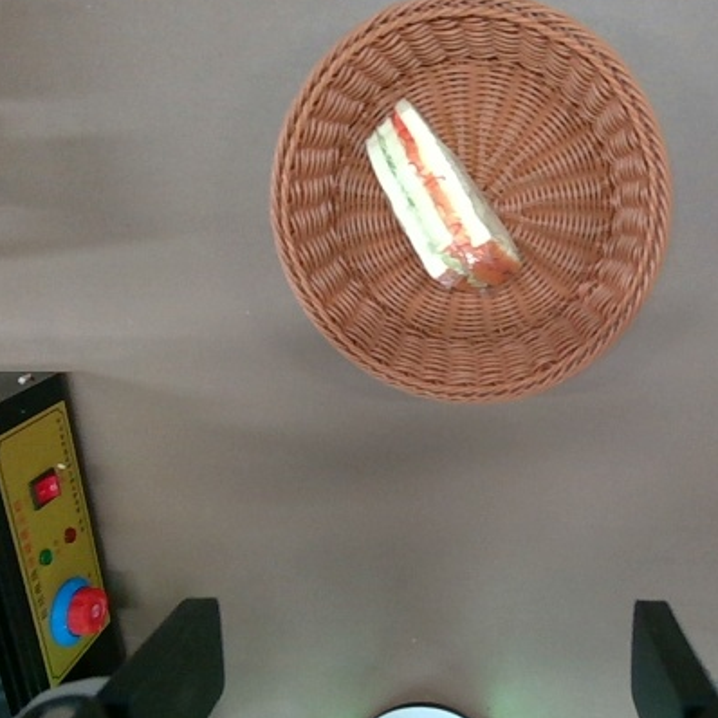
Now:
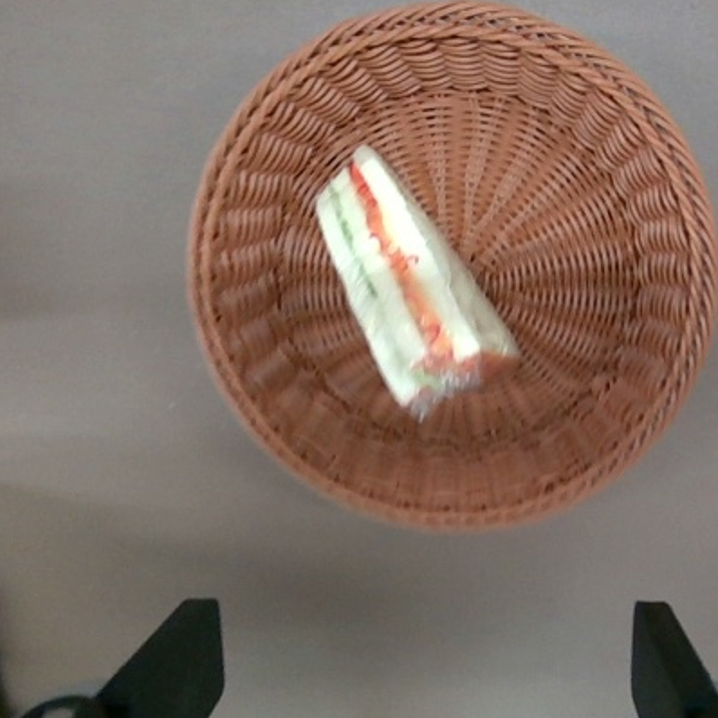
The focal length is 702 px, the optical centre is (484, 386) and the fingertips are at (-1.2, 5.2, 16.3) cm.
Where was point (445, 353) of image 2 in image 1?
[465, 241]
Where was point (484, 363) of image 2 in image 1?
[494, 253]
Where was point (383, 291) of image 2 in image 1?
[419, 201]
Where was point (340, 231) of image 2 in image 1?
[385, 163]
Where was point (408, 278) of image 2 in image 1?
[438, 191]
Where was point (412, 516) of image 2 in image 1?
[437, 390]
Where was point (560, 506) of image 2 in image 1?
[552, 381]
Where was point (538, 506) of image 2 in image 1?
[536, 381]
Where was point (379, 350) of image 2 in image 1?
[417, 242]
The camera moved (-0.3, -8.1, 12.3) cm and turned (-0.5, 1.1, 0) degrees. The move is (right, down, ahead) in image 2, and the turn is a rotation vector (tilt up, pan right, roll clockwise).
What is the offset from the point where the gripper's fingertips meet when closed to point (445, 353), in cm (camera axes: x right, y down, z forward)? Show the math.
Same point in image 1: (465, 241)
Lens distortion: small
Corrected for the turn = (465, 241) rotated by (0.5, -1.1, 0) degrees = (451, 234)
Disparity in y = 234 − 353 = -119 px
Pixels from centre = 234 − 386 = -152 px
Depth = (focal length × move down − pixels from centre × move ahead) / disparity = (702 × (-8.1) − (-152) × 12.3) / (-119) = (-5686.2 − (-1869.6)) / (-119) = -3816.6 / (-119) = 32.1 cm
Right of the camera = (x − centre x) × depth / focal length = (445 − 484) × 32.1 / 702 = -1.8 cm
Down from the camera = (y − centre y) × depth / focal length = (353 − 386) × 32.1 / 702 = -1.5 cm
From the fingertips = (right, down, depth) − fingertips = (-1.8, -1.5, 32.1) − (-1.2, 5.2, 16.3) = (-0.6, -6.7, 15.8) cm
If I closed now, would that point be between the fingertips? no
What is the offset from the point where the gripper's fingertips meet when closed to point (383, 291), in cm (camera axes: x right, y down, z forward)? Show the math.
Same point in image 1: (419, 201)
Lens distortion: small
Corrected for the turn = (419, 201) rotated by (0.5, -1.1, 0) degrees = (405, 194)
Disparity in y = 194 − 291 = -97 px
Pixels from centre = 194 − 386 = -192 px
Depth = (focal length × move down − pixels from centre × move ahead) / disparity = (702 × (-8.1) − (-192) × 12.3) / (-97) = (-5686.2 − (-2361.6)) / (-97) = -3324.6 / (-97) = 34.3 cm
Right of the camera = (x − centre x) × depth / focal length = (383 − 484) × 34.3 / 702 = -4.9 cm
Down from the camera = (y − centre y) × depth / focal length = (291 − 386) × 34.3 / 702 = -4.6 cm
From the fingertips = (right, down, depth) − fingertips = (-4.9, -4.6, 34.3) − (-1.2, 5.2, 16.3) = (-3.7, -9.8, 18.0) cm
If I closed now, would that point be between the fingertips? no
